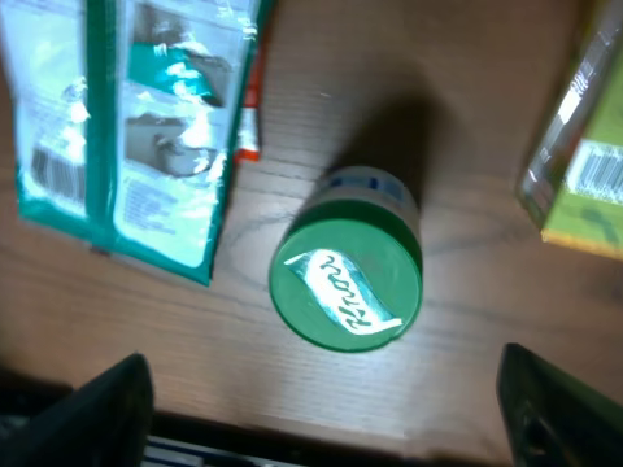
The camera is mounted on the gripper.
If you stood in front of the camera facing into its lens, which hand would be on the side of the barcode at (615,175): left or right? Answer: Left.
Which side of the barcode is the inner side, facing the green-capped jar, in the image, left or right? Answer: Left.
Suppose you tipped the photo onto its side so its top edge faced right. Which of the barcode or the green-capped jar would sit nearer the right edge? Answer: The barcode.
